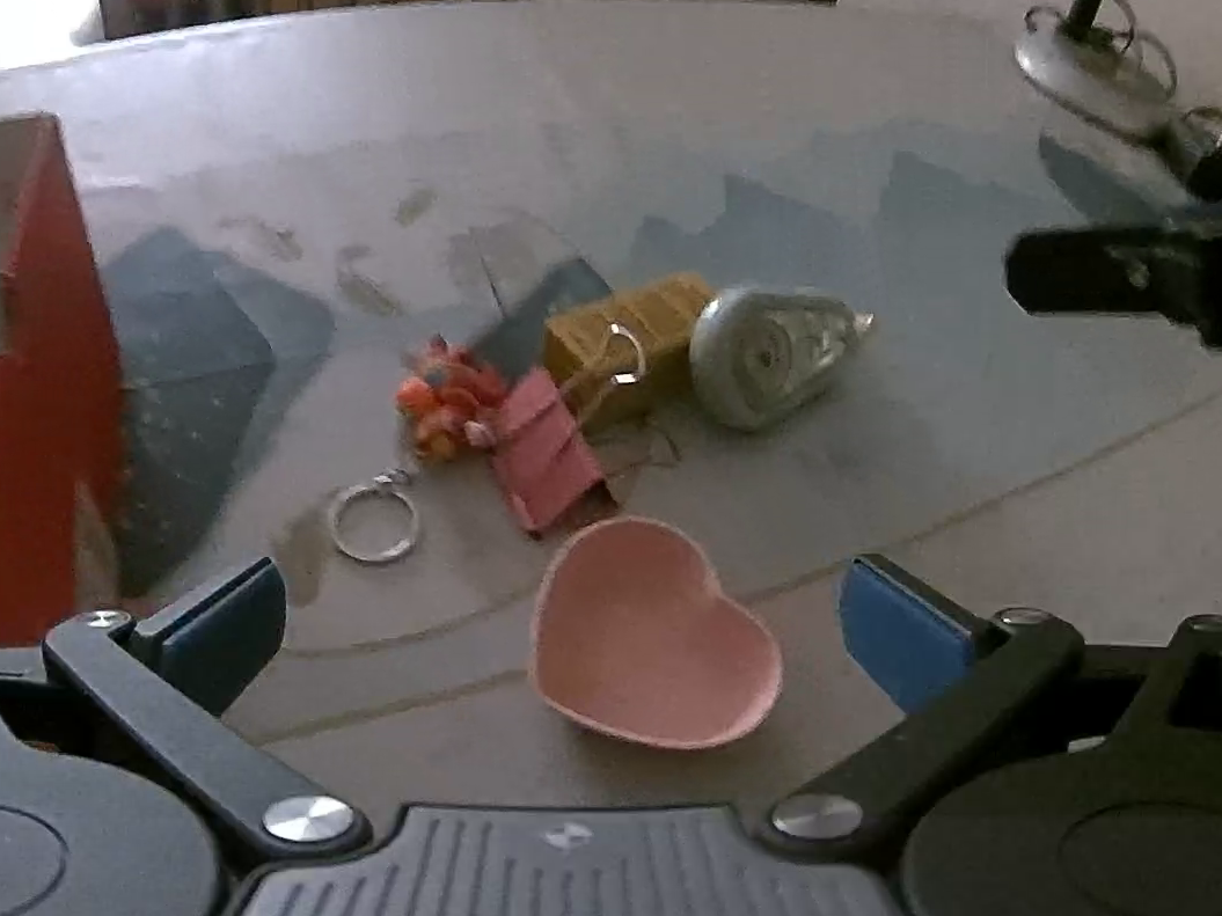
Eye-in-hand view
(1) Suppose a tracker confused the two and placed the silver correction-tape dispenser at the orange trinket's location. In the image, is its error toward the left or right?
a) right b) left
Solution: b
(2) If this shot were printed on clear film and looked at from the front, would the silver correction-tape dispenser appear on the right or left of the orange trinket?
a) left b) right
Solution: b
